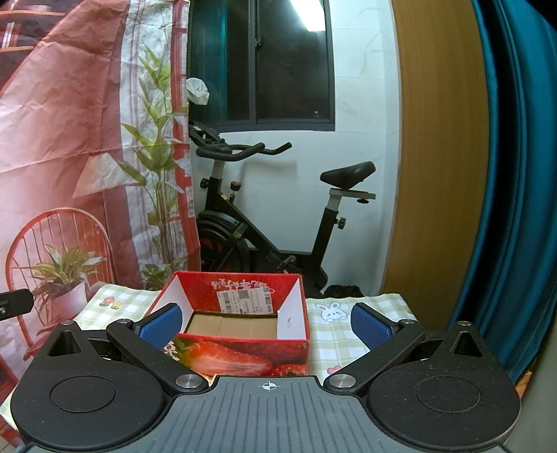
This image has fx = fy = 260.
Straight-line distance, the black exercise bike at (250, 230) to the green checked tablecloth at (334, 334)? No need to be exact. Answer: Approximately 0.8 m.
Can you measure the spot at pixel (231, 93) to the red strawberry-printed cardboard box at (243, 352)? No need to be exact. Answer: Approximately 1.6 m.
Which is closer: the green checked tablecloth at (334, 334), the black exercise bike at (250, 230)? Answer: The green checked tablecloth.
